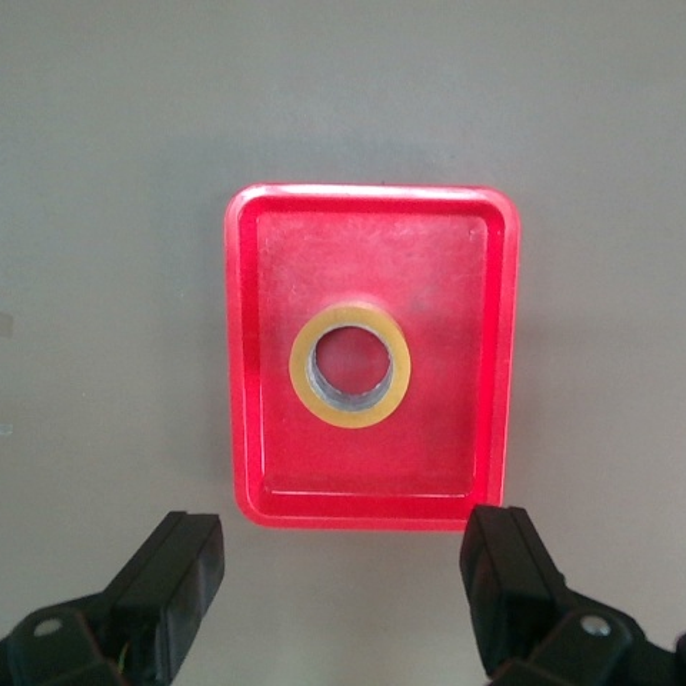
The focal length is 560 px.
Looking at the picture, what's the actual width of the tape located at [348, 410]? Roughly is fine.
~4 inches.
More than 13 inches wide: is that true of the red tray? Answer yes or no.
No.
